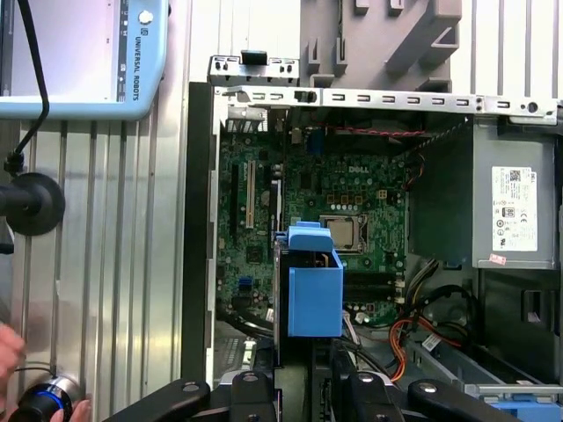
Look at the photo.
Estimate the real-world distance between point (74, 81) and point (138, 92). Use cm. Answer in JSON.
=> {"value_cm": 8.7}
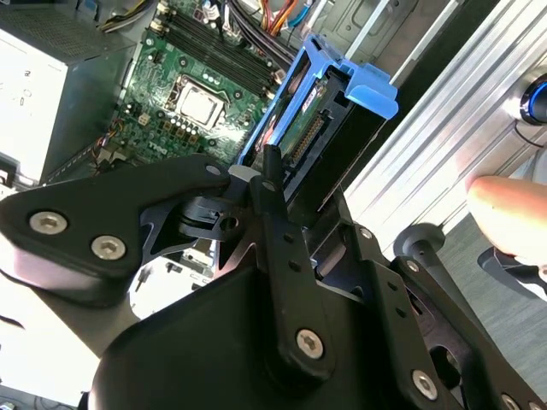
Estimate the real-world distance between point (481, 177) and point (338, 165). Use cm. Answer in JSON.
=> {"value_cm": 45.0}
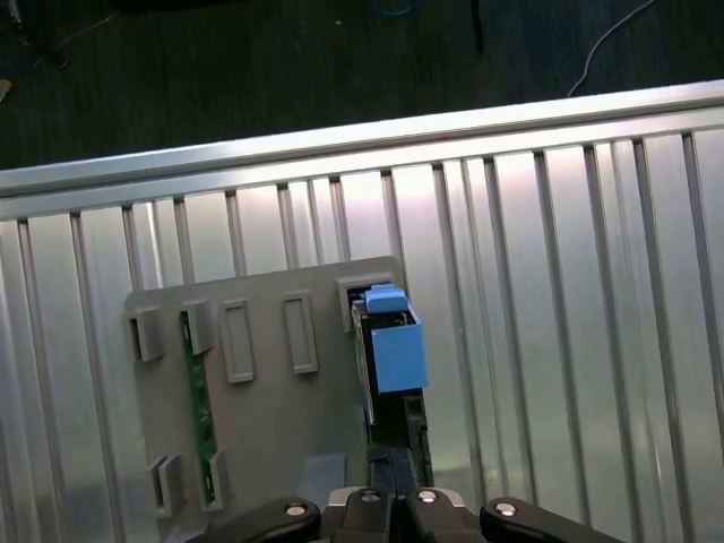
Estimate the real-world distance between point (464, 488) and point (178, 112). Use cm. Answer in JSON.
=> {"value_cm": 113.9}
